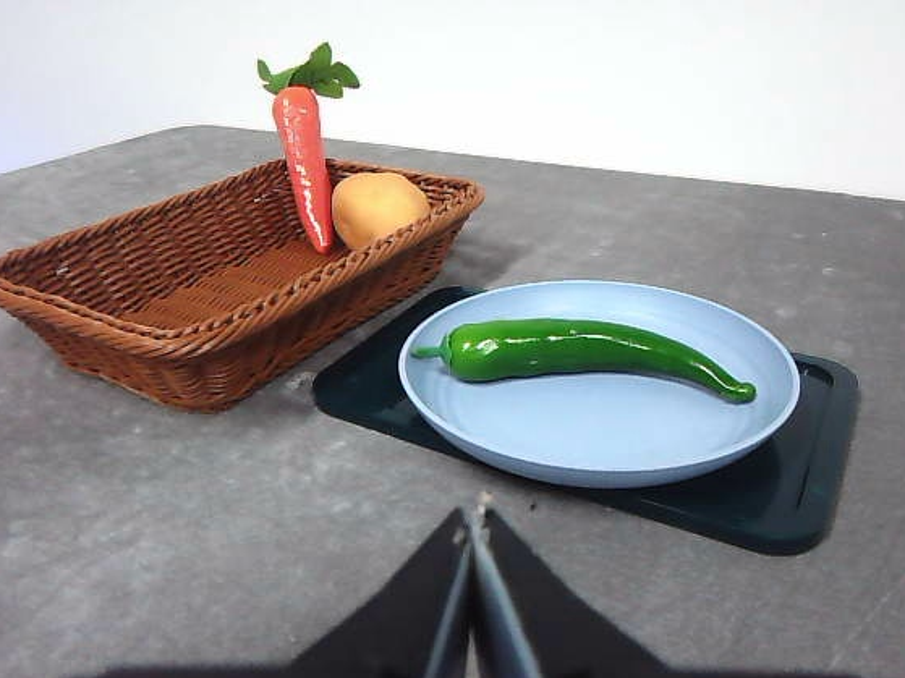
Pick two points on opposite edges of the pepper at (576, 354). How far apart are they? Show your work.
True size ≈ 14.5 cm
Edge pixels: (440, 344), (719, 365)
Size in pixels = √((719 − 440)² + (365 − 344)²) = 280 px
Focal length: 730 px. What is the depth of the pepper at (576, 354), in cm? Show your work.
Depth = focal length × true size ÷ size in pixels = 730 × 14.5 ÷ 280 = 37.8 cm
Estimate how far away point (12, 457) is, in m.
0.36
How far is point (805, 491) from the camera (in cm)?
32.2
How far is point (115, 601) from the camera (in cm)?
28.2
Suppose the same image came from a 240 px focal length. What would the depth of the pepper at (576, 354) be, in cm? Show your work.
Depth = focal length × true size ÷ size in pixels = 240 × 14.5 ÷ 280 = 12.4 cm
